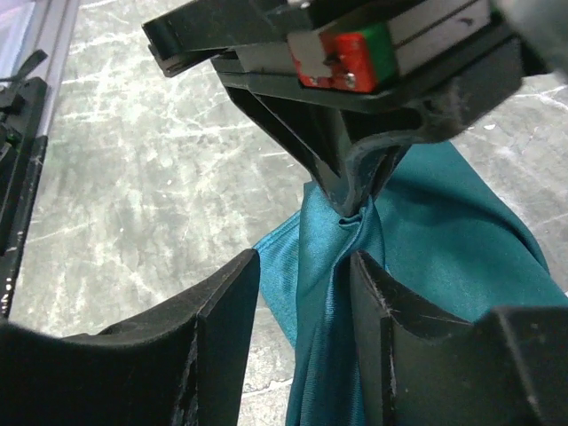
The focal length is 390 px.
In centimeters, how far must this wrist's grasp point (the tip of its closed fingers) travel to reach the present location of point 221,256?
9.3

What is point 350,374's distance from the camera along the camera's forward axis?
0.142 meters

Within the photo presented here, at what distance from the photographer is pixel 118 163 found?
0.307 metres

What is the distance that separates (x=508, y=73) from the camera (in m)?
0.062

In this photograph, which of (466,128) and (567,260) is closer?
(466,128)

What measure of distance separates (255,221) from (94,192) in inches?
5.52

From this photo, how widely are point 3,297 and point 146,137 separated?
5.75 inches

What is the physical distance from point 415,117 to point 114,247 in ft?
0.793

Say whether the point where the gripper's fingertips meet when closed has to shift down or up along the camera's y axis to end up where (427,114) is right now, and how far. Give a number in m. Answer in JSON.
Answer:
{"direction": "up", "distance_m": 0.034}

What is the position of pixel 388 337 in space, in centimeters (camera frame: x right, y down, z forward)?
(2.2, 2.6, 7.9)

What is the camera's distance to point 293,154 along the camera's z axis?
0.157 meters

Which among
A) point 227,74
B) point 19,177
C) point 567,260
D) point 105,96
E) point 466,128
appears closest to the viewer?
point 466,128

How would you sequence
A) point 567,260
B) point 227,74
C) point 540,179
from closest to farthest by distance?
point 227,74, point 567,260, point 540,179

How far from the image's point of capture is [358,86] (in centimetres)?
5.9

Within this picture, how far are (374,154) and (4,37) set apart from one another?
1.826ft

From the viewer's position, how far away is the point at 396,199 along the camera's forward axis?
195 mm

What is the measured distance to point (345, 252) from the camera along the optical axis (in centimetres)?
15.6

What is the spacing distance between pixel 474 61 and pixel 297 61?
29mm

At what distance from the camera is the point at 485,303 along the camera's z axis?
15.9cm

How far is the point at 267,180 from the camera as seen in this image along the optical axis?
0.248 meters

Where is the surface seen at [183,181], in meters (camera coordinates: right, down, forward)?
(-0.069, -0.022, 0.273)

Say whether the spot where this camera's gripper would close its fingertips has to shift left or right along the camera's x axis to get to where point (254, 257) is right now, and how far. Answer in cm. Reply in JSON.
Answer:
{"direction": "left", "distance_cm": 1.9}

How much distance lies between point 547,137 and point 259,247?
0.170 m

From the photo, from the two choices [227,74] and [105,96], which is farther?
[105,96]

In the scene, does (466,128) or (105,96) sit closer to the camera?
(466,128)

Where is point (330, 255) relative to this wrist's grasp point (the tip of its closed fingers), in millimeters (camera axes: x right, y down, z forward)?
(12, 0, 17)

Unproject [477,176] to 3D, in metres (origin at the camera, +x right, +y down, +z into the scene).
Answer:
(0.096, -0.018, 0.182)
